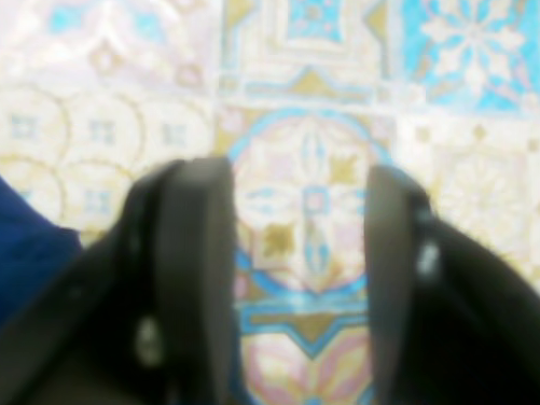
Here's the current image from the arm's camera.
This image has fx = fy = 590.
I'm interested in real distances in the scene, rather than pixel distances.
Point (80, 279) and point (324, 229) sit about 184 mm from each other.
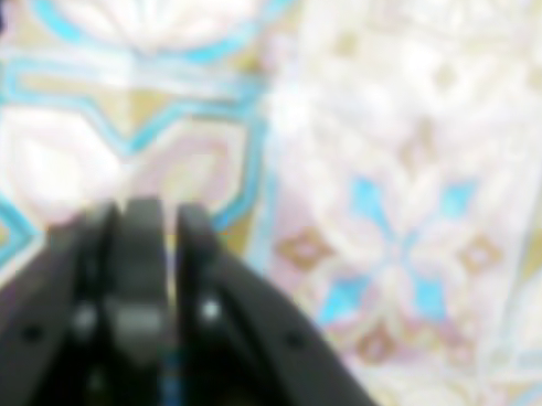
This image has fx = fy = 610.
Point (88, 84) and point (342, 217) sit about 84 mm from each other.
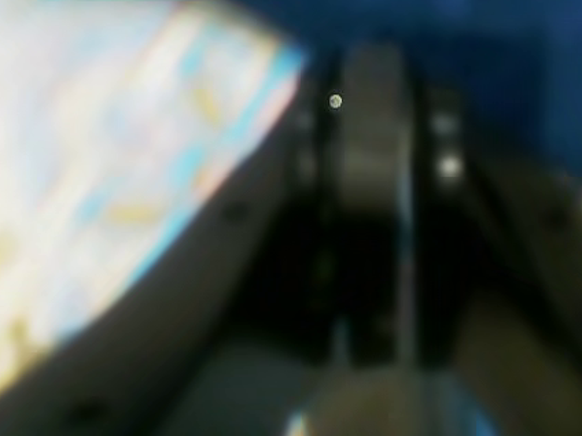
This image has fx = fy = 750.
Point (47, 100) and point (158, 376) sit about 127 mm from each other.
